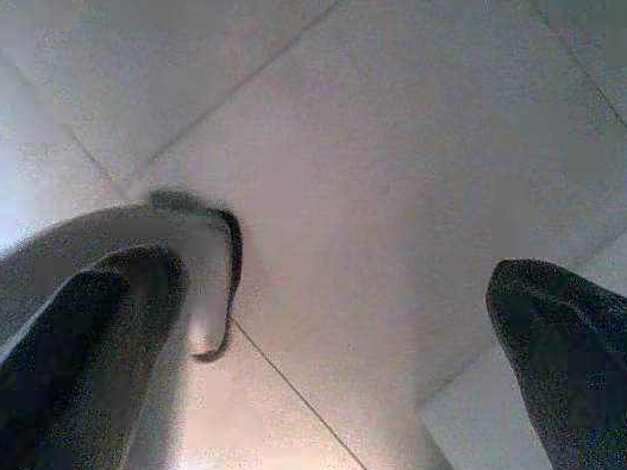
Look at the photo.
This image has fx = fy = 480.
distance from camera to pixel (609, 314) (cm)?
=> about 7.2 cm
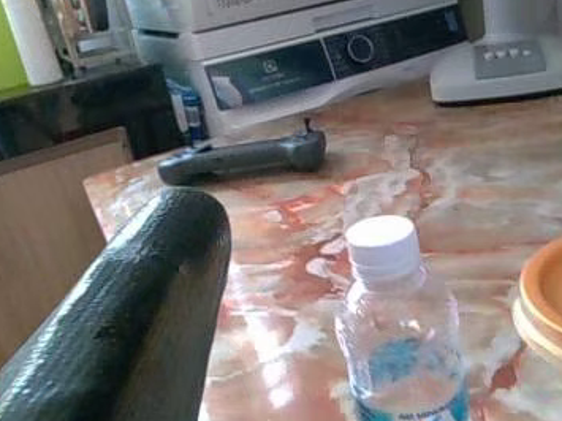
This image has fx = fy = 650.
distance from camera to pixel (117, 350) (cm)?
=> about 6.7 cm
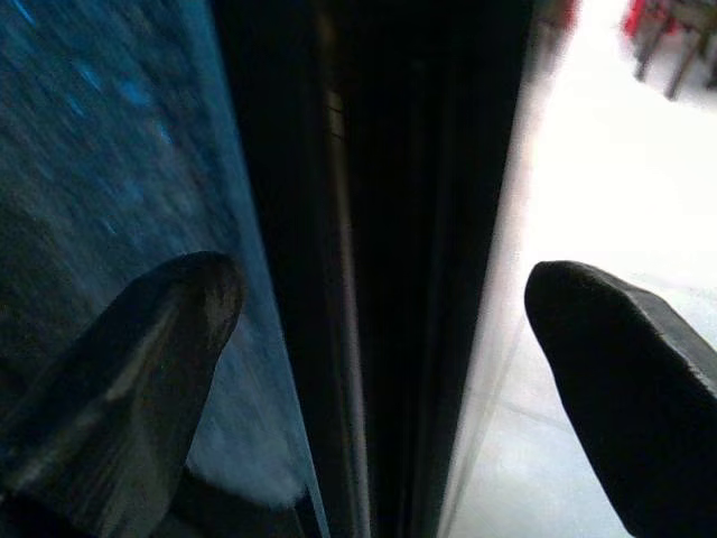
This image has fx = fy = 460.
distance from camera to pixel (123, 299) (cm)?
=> about 7.0 cm
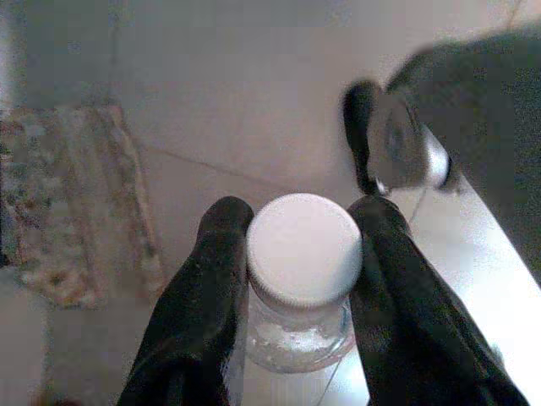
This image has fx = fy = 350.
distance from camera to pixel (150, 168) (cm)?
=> about 59.5 cm
